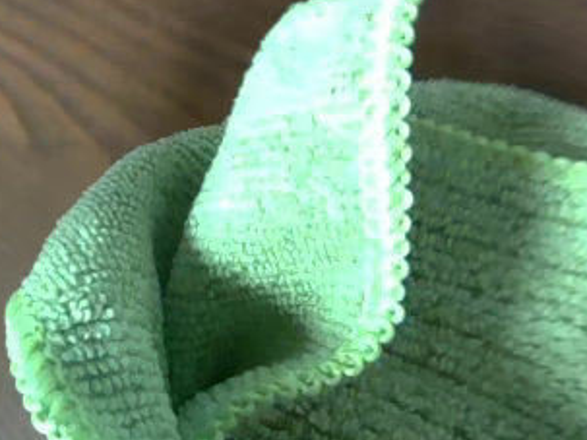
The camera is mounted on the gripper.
Give me the depth of the spot at (84, 24). Give it in mm. 241 mm
Depth reading at the spot at (475, 375) (mm)? 139 mm
depth from camera for the spot at (109, 140)
Give it in mm. 219 mm
The spot at (522, 227) vs the spot at (47, 190): is the first one farther from the camera? Reply YES or NO. NO
Judging from the image, how far is the spot at (132, 31) from the spot at (109, 140) (mm)? 45 mm
Checking: how far is the spot at (35, 258) from my camera right now (mm)? 210 mm
Estimate how far from the lens the spot at (132, 31) is. Give it in mm. 233 mm
